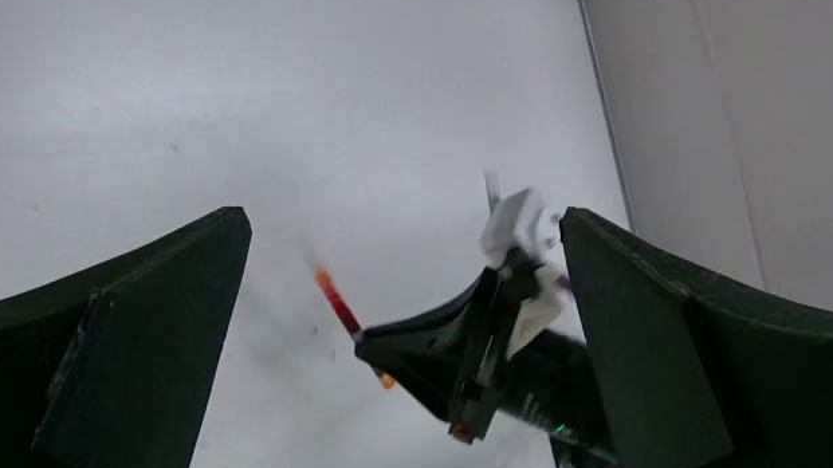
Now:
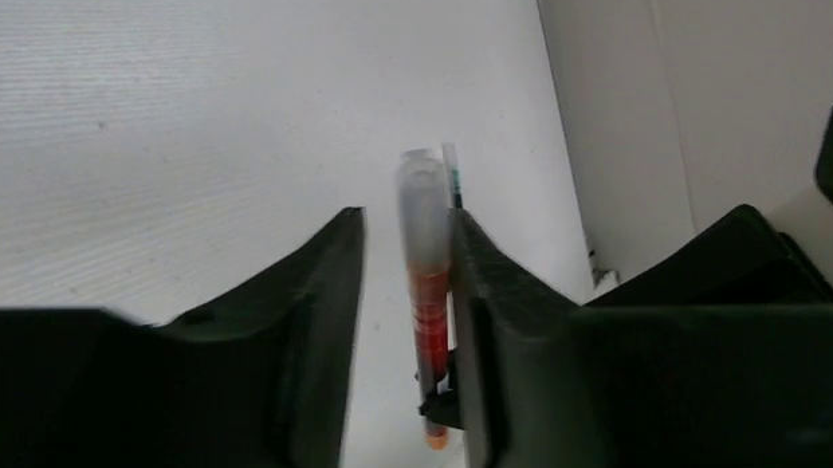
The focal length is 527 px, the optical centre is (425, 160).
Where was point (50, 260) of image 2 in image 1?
hidden
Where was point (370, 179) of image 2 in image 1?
[411, 202]
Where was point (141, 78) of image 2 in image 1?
[208, 108]
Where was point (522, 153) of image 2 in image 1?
[568, 183]
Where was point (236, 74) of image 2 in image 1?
[289, 105]
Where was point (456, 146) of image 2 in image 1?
[498, 175]
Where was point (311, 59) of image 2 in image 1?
[358, 92]
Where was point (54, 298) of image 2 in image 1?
hidden
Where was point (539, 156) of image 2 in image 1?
[587, 186]
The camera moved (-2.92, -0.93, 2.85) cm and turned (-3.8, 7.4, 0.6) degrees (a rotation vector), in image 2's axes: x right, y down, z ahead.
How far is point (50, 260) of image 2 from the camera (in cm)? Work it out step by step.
Same point in image 1: hidden, so can't triangulate
Depth ≈ 27.6 cm
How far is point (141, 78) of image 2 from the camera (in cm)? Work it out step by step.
Same point in image 1: (208, 108)
Lens distortion: small
Without the rotation = (208, 108) rotated by (3.8, -7.4, -0.6) degrees = (120, 71)
Disparity in x = 120 - 141 = -21 px
Pixels from centre = 120 - 425 = -305 px
Depth = (focal length * move right - pixels from centre * move ahead) / disparity = (527 * (-2.92) - (-305) * 2.85) / (-21) = (-1538.84 - (-869.25)) / (-21) = -669.59 / (-21) = 31.9 cm
